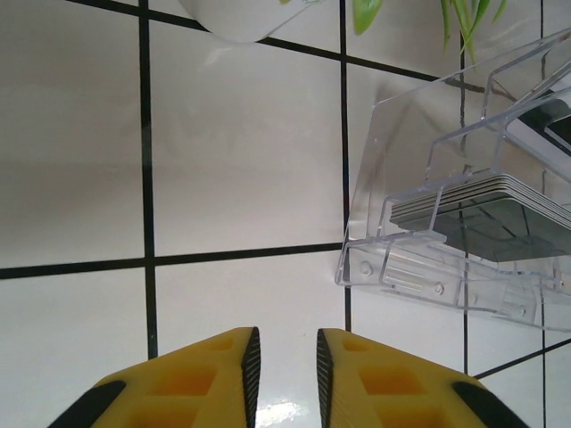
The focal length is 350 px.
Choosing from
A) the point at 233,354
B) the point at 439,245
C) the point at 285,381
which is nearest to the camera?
the point at 233,354

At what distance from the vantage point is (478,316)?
0.243 metres

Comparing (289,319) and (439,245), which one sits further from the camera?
(439,245)

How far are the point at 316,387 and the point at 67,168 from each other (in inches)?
5.92

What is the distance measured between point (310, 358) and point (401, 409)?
0.416ft

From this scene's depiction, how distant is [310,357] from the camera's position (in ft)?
0.585

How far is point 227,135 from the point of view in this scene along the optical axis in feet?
0.515

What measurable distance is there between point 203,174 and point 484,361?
234mm

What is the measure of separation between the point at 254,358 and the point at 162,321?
0.227 ft

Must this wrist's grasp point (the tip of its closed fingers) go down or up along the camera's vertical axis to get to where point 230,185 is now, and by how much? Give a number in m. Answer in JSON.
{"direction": "up", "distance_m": 0.048}

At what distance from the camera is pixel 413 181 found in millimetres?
212

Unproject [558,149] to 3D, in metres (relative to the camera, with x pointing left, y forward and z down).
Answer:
(-0.103, 0.131, -0.025)

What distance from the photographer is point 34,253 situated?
0.124m

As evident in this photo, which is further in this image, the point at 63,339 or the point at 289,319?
the point at 289,319

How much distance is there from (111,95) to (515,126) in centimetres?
15.6

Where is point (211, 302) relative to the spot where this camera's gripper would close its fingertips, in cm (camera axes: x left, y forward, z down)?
(3.3, 6.1, 0.4)

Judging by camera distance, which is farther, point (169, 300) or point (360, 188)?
point (360, 188)

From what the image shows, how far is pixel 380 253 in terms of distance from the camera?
0.200 metres

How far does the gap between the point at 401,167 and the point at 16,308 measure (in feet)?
0.633

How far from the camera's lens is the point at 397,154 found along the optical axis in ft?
0.673

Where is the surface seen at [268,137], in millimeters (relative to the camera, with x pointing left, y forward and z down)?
(7, 166, -37)

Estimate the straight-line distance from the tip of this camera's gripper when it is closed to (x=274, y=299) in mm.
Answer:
75

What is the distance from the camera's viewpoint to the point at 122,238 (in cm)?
13.7

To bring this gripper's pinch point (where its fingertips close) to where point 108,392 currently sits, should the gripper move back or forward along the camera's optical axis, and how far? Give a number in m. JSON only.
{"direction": "back", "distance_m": 0.033}

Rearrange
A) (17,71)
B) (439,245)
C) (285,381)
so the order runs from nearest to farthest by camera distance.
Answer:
(17,71), (285,381), (439,245)

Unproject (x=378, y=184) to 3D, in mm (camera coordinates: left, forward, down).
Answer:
(-53, 199, -18)

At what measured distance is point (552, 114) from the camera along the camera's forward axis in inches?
4.88
